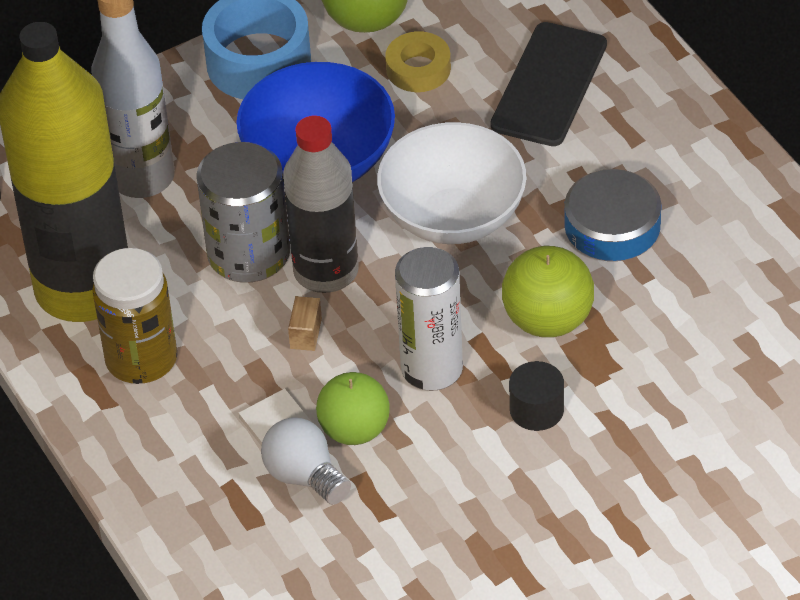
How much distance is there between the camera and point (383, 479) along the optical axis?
2.629 metres

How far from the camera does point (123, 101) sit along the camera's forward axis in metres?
2.745

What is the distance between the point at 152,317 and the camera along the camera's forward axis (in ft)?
8.658

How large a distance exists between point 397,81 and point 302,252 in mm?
257

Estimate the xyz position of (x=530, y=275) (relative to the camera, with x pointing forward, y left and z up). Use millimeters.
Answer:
(2673, -111, 21)

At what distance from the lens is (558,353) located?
270.8 cm

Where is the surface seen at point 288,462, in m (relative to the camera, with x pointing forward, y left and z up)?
(2.591, 0.092, -0.133)

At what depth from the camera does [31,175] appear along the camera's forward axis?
102.79 inches

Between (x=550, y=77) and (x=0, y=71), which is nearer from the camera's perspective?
(x=550, y=77)

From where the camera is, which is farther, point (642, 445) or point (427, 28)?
point (427, 28)

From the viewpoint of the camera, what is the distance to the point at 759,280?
275.1cm

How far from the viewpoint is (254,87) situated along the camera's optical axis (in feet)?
9.348

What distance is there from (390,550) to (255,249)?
31.5 cm

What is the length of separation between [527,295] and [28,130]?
1.455 ft

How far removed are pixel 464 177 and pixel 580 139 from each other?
117 millimetres

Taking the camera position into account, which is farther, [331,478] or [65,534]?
[65,534]

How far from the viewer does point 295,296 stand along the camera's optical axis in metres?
2.722
